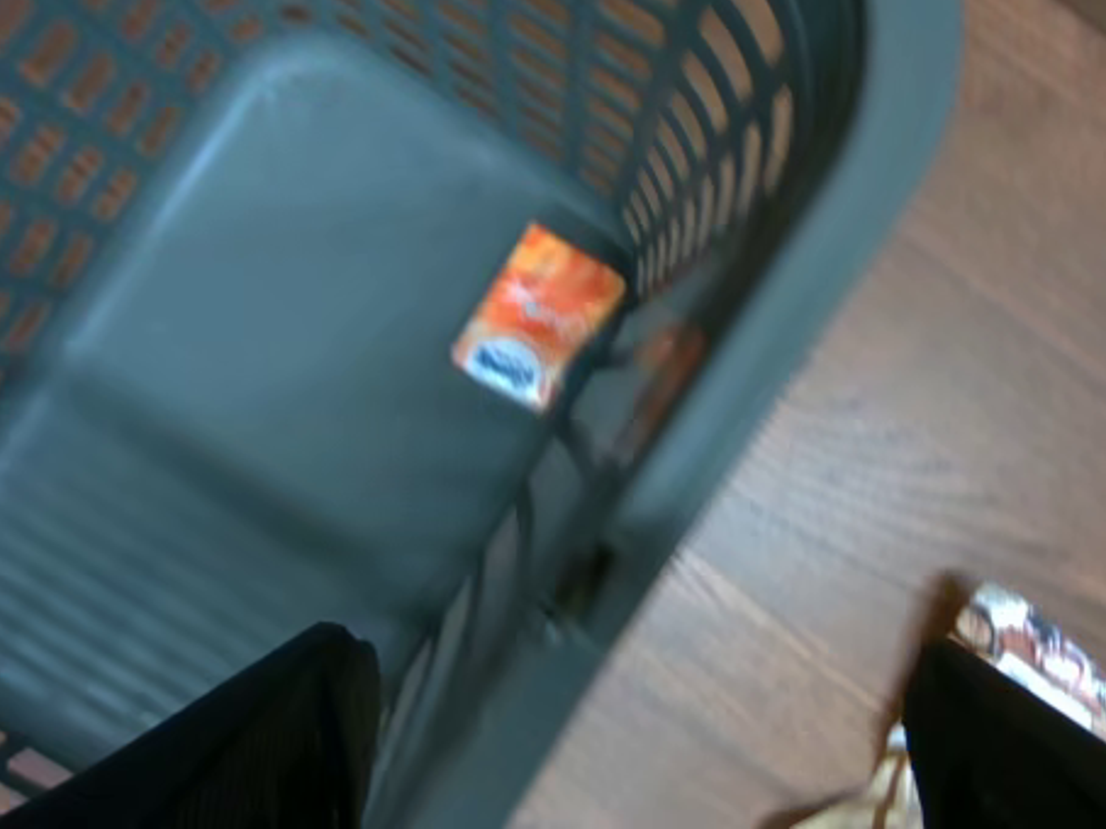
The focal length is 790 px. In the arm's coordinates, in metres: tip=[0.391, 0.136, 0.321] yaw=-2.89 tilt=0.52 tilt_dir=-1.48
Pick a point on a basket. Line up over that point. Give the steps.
Basket: pixel (213, 154)
Going straight down, the gripper lands at: (606, 595)
Offset right in the image ≈ -0.181 m
Offset up in the image ≈ 0.166 m
Image right, in the arm's axes = (cos(yaw), sin(yaw)) = (cos(-2.89), sin(-2.89)) = (-0.969, -0.249)
Image up, in the arm's axes = (-sin(yaw), cos(yaw)) = (0.249, -0.969)
Move = offset right × image right + offset up × image up = -0.181 × (-0.969, -0.249) + 0.166 × (0.249, -0.969) = (0.217, -0.116) m
Goal = tip + move = (0.391, 0.136) + (0.217, -0.116) = (0.608, 0.020) m
Length of the move = √(0.217² + (-0.116)²) = 0.246 m
Lined up to begin with (within 0.02 m)? 0.246 ≥ 0.02, so no
